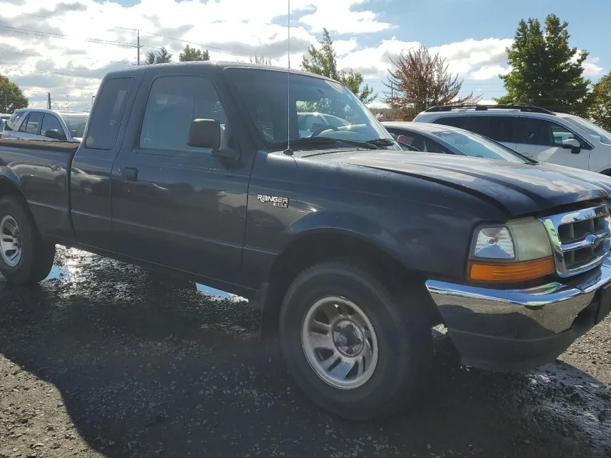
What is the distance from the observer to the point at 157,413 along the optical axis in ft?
9.85

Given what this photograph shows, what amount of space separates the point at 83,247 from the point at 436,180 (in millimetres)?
3129

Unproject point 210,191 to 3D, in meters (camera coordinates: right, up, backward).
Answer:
(-0.62, 0.24, -3.48)

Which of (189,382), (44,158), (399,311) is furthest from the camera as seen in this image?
(44,158)

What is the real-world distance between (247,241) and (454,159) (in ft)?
4.58

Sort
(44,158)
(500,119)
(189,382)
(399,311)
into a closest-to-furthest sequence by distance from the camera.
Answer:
1. (399,311)
2. (189,382)
3. (44,158)
4. (500,119)

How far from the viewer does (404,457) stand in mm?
2683

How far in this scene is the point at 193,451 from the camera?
104 inches

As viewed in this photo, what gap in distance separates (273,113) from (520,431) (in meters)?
2.42

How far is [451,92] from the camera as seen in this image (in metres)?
32.5

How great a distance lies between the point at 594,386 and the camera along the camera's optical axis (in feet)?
11.8

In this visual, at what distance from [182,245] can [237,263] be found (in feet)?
1.68

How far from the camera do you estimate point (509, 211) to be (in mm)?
2550

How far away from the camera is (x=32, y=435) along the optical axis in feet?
8.97

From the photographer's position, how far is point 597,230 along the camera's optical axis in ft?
10.3

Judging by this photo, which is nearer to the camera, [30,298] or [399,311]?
[399,311]

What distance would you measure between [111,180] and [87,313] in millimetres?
1276

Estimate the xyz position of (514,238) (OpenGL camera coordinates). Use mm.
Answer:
(963, -47, -2551)

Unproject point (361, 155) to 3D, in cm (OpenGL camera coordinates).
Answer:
(35, 46, -342)

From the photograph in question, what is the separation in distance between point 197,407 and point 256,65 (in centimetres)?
237

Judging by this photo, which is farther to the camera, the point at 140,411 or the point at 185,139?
the point at 185,139

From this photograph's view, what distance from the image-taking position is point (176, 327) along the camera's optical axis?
4.35 metres

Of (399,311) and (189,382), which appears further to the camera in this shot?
(189,382)
